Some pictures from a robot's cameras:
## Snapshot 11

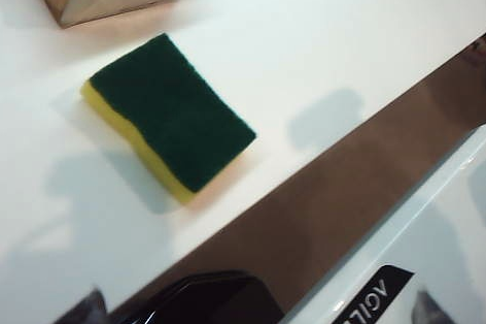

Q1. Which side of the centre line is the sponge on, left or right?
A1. left

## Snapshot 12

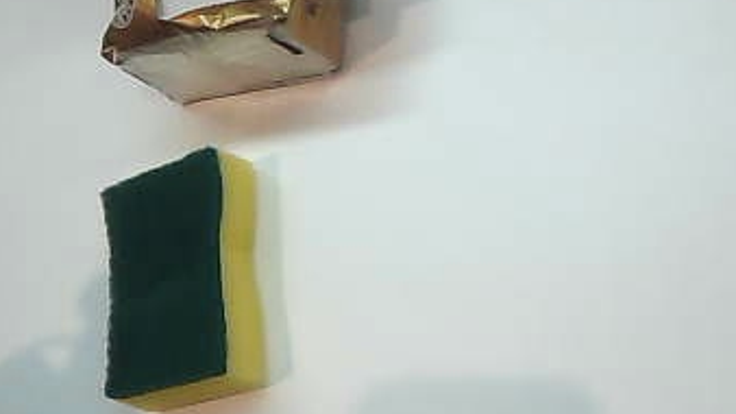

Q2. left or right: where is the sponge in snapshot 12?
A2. left

